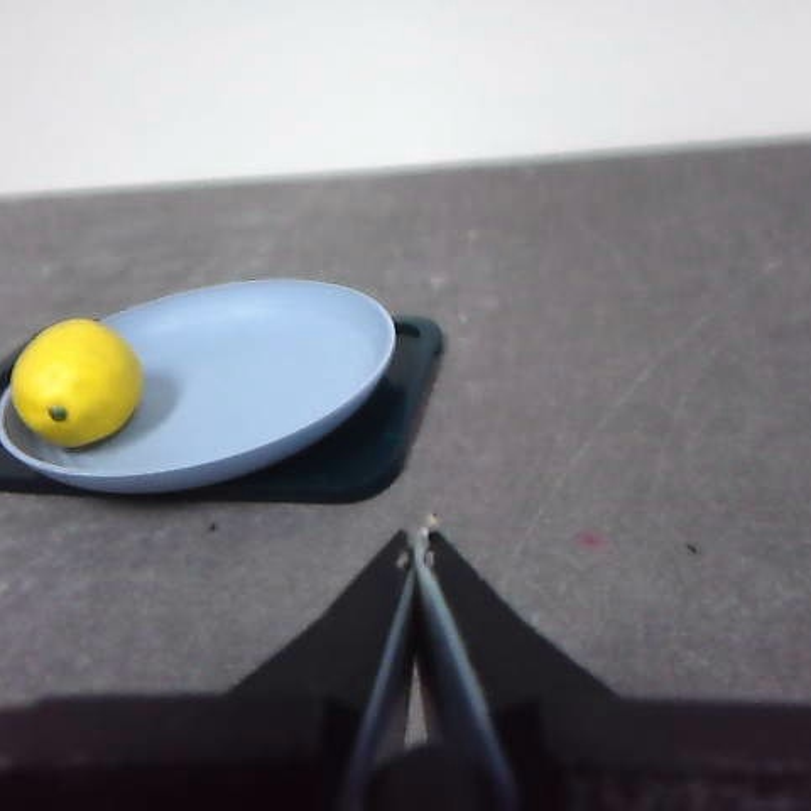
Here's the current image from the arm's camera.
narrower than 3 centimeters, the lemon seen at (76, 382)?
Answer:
nope
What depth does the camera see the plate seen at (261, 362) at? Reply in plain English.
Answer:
Somewhere near 42.6 centimeters.
